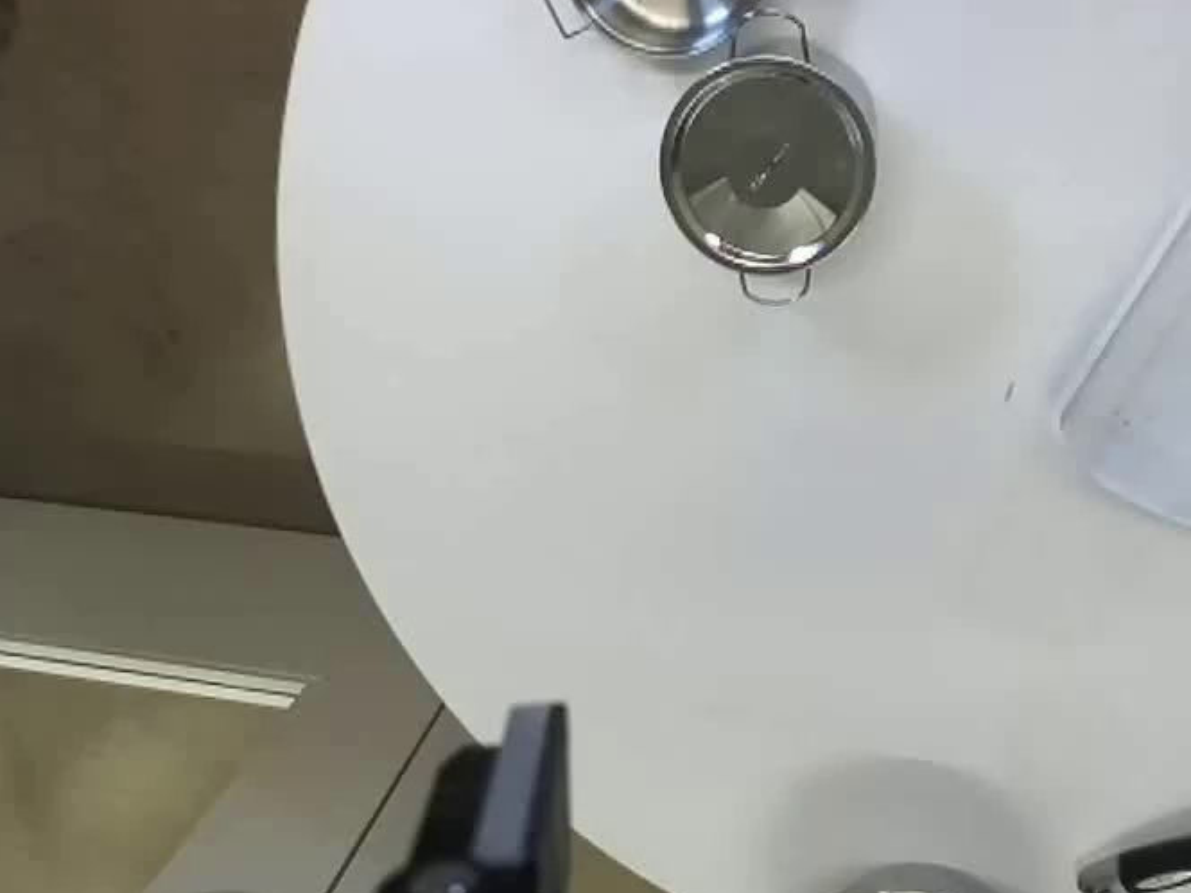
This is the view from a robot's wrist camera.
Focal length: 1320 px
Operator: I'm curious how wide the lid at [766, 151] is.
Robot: about 95 mm
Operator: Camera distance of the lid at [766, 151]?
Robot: about 593 mm
